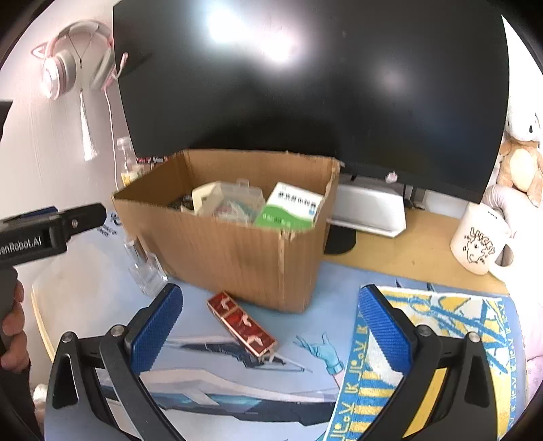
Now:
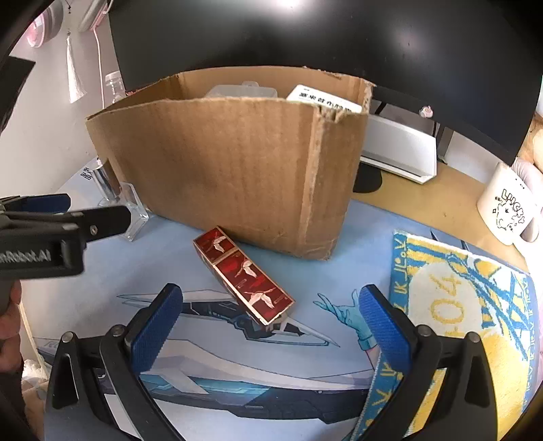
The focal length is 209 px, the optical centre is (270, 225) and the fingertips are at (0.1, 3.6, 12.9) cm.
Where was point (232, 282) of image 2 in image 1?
[234, 329]
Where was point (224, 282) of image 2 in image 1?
[229, 329]
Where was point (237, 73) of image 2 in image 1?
[232, 159]
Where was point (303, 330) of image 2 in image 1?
[285, 361]
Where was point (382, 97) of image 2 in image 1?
[353, 170]
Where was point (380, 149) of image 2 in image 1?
[354, 213]
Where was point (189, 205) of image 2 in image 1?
[201, 274]
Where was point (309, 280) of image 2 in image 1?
[290, 326]
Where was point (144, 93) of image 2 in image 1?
[156, 171]
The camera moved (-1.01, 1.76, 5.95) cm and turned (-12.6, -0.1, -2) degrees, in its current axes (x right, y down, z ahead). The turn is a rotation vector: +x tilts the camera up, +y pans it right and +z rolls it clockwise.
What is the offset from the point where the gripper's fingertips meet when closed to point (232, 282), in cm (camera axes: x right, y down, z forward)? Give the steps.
Same point in image 1: (234, 329)
Lens distortion: too large to triangulate
Estimated depth ~ 11.3 cm
Right of the camera = (x - centre x) * depth / focal length = (232 - 270) * 11.3 / 209 = -2.1 cm
Down from the camera = (y - centre y) * depth / focal length = (282 - 225) * 11.3 / 209 = 3.1 cm
Offset = (right, down, depth) - fingertips = (-2.1, 3.1, 11.3) - (0.1, 3.6, 12.9) = (-2.2, -0.5, -1.6) cm
Between the fingers? maybe
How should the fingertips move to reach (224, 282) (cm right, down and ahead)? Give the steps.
Same point in image 1: (229, 329)
Lens distortion: too large to triangulate
Estimated depth ~ 11.8 cm
Right of the camera = (x - centre x) * depth / focal length = (224 - 270) * 11.8 / 209 = -2.6 cm
Down from the camera = (y - centre y) * depth / focal length = (282 - 225) * 11.8 / 209 = 3.2 cm
Offset = (right, down, depth) - fingertips = (-2.6, 3.2, 11.8) - (0.1, 3.6, 12.9) = (-2.7, -0.4, -1.1) cm
Between the fingers? maybe
